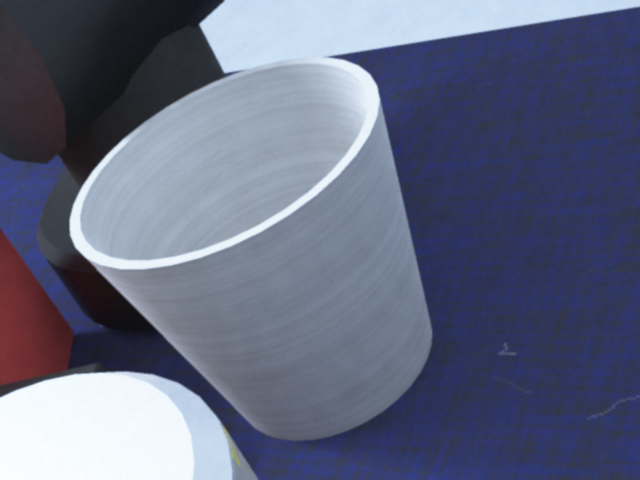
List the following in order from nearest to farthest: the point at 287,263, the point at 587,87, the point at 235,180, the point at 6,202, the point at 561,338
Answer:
the point at 287,263
the point at 561,338
the point at 235,180
the point at 587,87
the point at 6,202

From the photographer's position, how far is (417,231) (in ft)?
1.238

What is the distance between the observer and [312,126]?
335 millimetres

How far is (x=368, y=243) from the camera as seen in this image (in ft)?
0.943

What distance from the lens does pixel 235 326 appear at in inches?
11.21

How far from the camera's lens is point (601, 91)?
398 millimetres

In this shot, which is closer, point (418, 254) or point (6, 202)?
point (418, 254)

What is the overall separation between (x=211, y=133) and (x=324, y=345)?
82 millimetres

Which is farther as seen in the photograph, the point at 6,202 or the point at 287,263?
the point at 6,202

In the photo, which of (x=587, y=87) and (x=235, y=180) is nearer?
(x=235, y=180)

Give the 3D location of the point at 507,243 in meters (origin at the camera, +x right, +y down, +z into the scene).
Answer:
(0.057, 0.001, 0.354)

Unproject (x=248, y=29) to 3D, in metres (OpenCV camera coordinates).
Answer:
(-0.136, -0.401, 2.196)

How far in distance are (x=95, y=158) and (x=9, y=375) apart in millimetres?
74

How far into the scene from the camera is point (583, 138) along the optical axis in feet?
1.249

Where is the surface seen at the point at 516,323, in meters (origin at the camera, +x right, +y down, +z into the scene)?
(0.055, 0.023, 0.324)

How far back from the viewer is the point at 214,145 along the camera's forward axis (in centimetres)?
34.3

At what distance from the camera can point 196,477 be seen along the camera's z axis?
0.523 feet

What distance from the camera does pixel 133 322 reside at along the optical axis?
1.273 ft

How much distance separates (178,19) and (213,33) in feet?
6.309

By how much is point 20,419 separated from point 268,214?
174mm

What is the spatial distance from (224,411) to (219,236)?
2.07 inches

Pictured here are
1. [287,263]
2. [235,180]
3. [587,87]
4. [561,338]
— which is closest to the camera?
[287,263]

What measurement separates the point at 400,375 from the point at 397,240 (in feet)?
0.132
